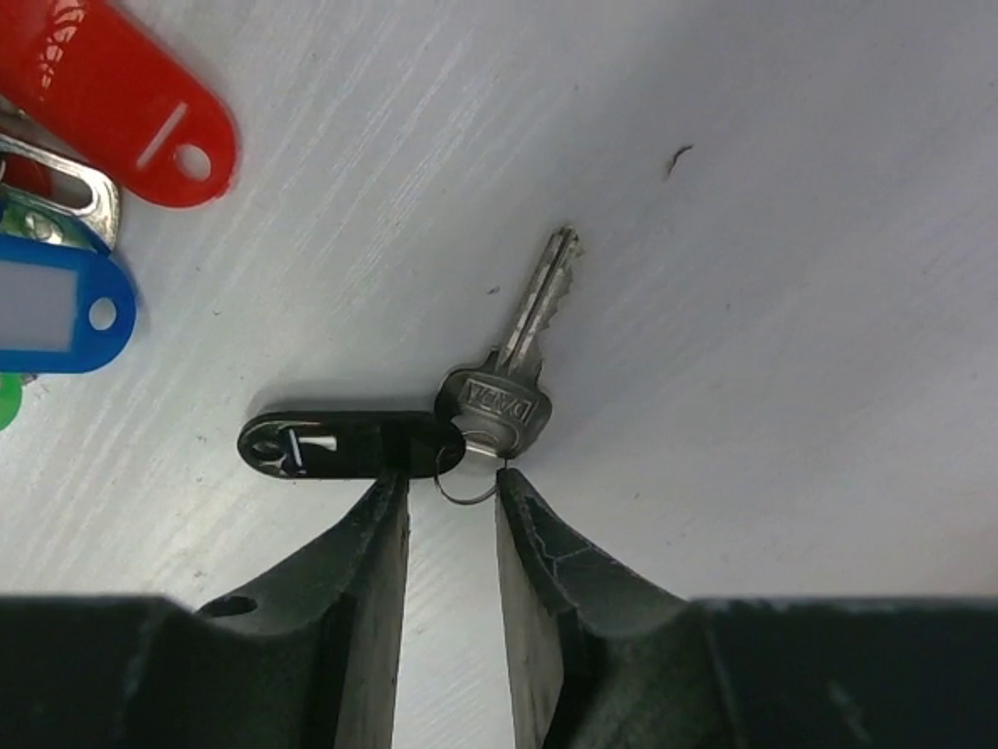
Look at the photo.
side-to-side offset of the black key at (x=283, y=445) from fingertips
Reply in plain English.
To be in line with the black key, the fingertips should slide 3.6 cm to the left.

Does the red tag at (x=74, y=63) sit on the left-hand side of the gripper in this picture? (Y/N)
Y

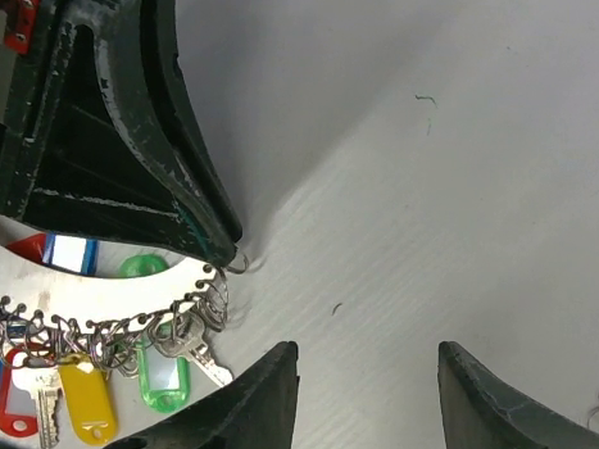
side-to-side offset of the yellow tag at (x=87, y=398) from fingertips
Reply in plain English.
To be in line with the yellow tag at (x=87, y=398), the fingertips should slide 13.7 cm to the left.

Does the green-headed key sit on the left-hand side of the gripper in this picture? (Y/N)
Y

